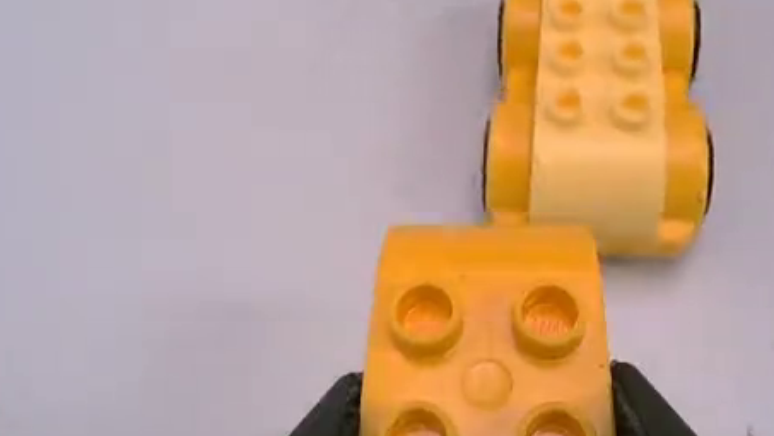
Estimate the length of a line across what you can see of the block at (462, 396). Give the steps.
True size ≈ 3.1 cm
Opposite edges: (363, 396), (610, 396)
Size in pixels = 610 - 363 = 247 px
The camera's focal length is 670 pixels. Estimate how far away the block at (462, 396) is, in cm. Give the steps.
Depth = focal length × true size / size in pixels = 670 × 3.1 / 247 = 8.4 cm
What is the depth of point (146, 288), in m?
0.190
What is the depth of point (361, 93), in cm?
22.4
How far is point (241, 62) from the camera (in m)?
0.236
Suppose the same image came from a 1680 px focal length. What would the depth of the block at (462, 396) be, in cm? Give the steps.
Depth = focal length × true size / size in pixels = 1680 × 3.1 / 247 = 21.1 cm
